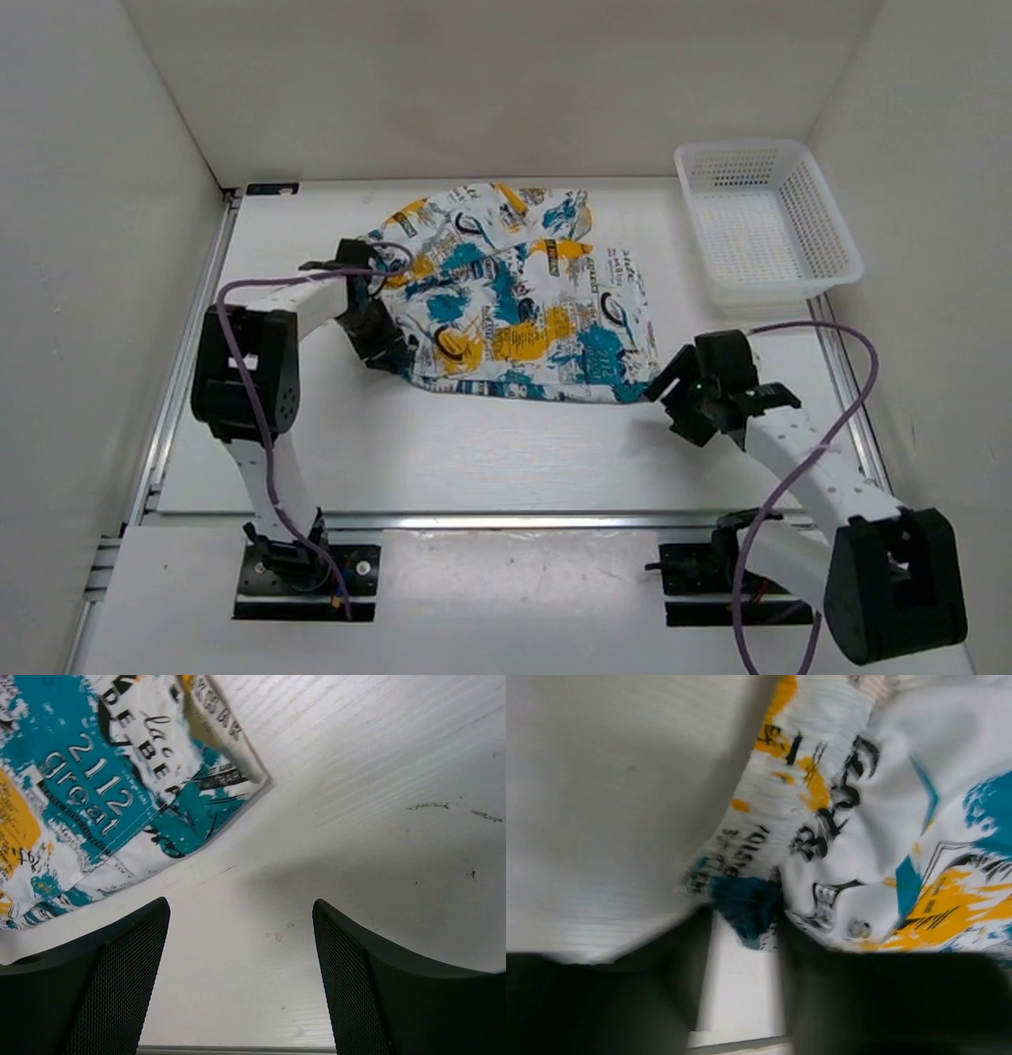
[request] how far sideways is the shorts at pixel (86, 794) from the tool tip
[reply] 0.102 metres to the left
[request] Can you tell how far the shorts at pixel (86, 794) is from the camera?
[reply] 0.198 metres
